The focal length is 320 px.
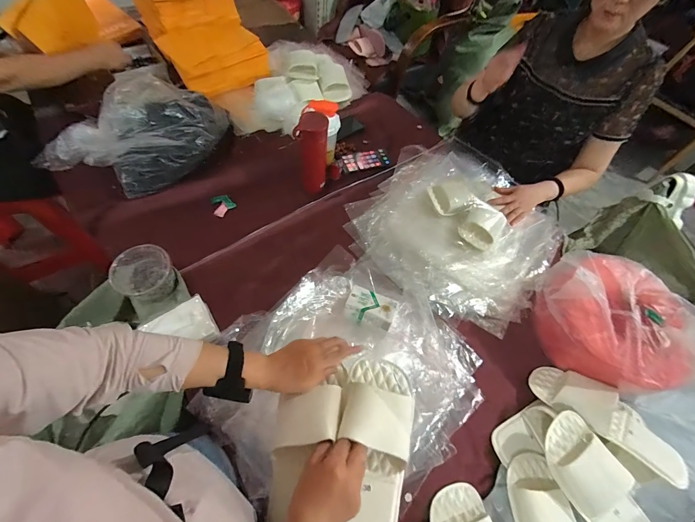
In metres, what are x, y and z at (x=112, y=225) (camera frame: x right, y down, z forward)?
(-0.553, -0.083, 0.751)

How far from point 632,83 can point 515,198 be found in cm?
36.8

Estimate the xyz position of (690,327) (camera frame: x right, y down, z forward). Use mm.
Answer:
(676, 130, 629)

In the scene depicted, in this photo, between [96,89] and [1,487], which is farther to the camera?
[96,89]

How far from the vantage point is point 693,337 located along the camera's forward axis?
0.62 m

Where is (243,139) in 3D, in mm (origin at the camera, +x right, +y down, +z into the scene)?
(-302, -351, 926)

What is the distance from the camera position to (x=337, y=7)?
1.55 meters

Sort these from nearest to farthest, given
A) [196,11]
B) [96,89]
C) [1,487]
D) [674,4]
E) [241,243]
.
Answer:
[1,487] → [241,243] → [96,89] → [196,11] → [674,4]

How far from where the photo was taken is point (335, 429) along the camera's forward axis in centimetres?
43.6

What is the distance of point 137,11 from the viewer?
1.08m

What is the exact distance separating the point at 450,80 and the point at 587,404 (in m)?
1.71

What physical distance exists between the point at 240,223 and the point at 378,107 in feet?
1.90

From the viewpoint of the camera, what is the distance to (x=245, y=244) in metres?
0.77

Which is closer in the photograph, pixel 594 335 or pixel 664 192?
pixel 594 335

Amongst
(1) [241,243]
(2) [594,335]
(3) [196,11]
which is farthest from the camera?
(3) [196,11]

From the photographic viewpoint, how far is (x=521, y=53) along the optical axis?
0.73 meters

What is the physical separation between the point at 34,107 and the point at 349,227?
95.2 cm

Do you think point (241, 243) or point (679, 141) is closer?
point (241, 243)

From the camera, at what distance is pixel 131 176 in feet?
2.51

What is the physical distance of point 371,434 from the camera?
17.57 inches

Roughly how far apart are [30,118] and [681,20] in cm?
279.9

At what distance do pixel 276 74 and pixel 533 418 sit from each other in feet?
3.88

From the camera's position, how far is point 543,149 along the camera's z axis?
943mm
